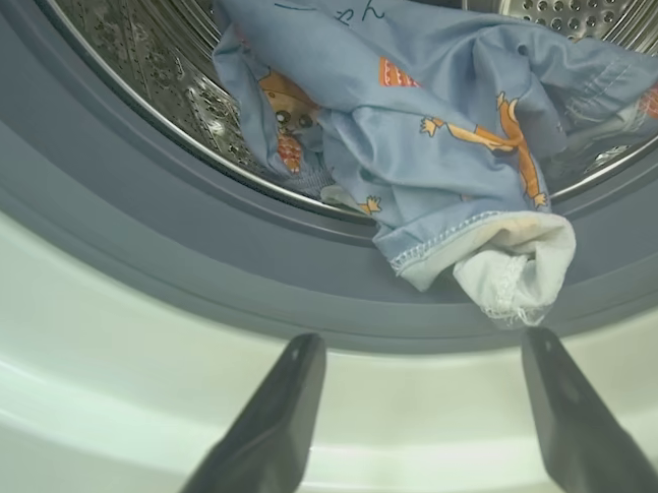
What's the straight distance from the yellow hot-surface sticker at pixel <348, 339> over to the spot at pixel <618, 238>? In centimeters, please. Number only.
not in view
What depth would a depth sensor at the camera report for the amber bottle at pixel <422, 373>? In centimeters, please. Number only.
not visible
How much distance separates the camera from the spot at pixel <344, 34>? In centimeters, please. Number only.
21.6
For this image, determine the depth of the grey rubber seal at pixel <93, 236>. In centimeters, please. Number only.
18.1
